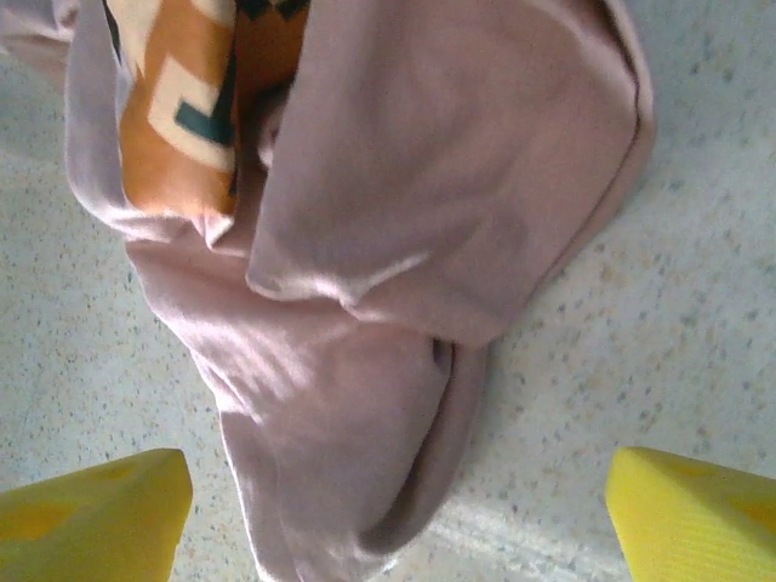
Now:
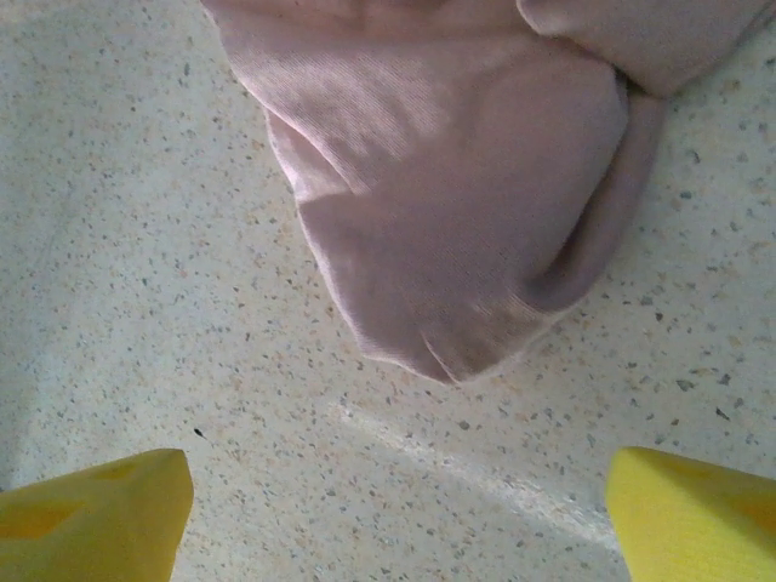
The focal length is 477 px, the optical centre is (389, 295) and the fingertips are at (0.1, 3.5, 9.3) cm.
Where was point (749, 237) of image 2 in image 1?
[569, 446]
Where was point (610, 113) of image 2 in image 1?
[428, 379]
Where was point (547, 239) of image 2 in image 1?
[380, 496]
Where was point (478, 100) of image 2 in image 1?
[333, 360]
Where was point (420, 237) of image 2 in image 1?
[297, 473]
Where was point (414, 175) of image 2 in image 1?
[294, 412]
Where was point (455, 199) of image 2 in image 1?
[322, 441]
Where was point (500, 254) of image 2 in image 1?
[346, 508]
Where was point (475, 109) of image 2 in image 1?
[330, 368]
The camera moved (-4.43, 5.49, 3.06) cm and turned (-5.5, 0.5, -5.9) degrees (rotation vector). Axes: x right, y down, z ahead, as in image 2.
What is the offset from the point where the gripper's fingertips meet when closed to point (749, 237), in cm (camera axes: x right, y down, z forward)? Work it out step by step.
In image 1: (569, 446)
Lens distortion: small
Without the rotation = (569, 446) rotated by (5.5, -0.5, 5.9) degrees = (546, 413)
Disparity in x = 546 - 749 = -203 px
Pixels from centre = 546 - 389 = 157 px
Depth = (focal length × move right - pixels from centre × move ahead) / disparity = (477 × (-4.43) - 157 × 3.06) / (-203) = (-2113.11 - 480.42) / (-203) = -2593.53 / (-203) = 12.8 cm
Right of the camera = (x - centre x) × depth / focal length = (749 - 389) × 12.8 / 477 = 9.7 cm
Down from the camera = (y - centre y) × depth / focal length = (237 - 295) × 12.8 / 477 = -1.6 cm
Offset = (right, down, depth) - fingertips = (9.7, -1.6, 12.8) - (0.1, 3.5, 9.3) = (9.6, -5.1, 3.5) cm
Between the fingers? no
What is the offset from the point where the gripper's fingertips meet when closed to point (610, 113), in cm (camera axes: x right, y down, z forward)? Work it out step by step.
In image 1: (428, 379)
Lens distortion: small
Without the rotation = (428, 379) rotated by (5.5, -0.5, 5.9) degrees = (417, 336)
Disparity in y = 336 - 113 = 223 px
Pixels from centre = 336 - 295 = 41 px
Depth = (focal length × move down - pixels from centre × move ahead) / disparity = (477 × 5.49 - 41 × 3.06) / 223 = (2618.73 - 125.46) / 223 = 2493.27 / 223 = 11.2 cm
Right of the camera = (x - centre x) × depth / focal length = (610 - 389) × 11.2 / 477 = 5.2 cm
Down from the camera = (y - centre y) × depth / focal length = (113 - 295) × 11.2 / 477 = -4.3 cm
Offset = (right, down, depth) - fingertips = (5.2, -4.3, 11.2) - (0.1, 3.5, 9.3) = (5.1, -7.8, 1.9) cm
Between the fingers? no
